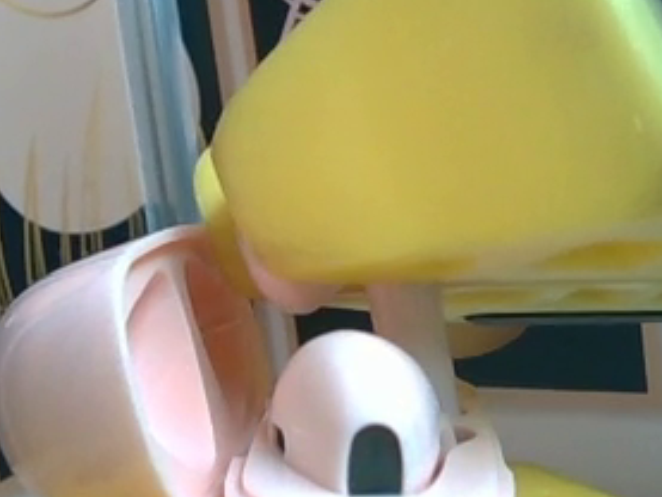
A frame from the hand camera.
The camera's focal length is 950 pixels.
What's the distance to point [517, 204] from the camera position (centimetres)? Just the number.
7
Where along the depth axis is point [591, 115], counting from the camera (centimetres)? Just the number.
6
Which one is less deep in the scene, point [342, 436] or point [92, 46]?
point [342, 436]
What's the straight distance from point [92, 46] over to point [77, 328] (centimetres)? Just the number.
79
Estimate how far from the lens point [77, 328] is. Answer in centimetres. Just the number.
7
